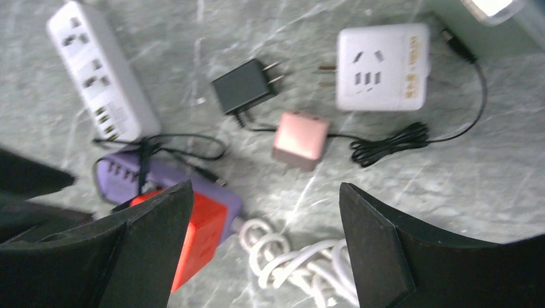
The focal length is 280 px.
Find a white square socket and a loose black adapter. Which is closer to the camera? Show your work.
White square socket: pixel (383, 67), depth: about 18.4 cm
Loose black adapter: pixel (244, 86), depth: about 24.7 cm
Compare the depths: 18.4 < 24.7
Closer: white square socket
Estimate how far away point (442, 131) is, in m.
0.231
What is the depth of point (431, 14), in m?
0.222
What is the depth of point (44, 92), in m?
0.350
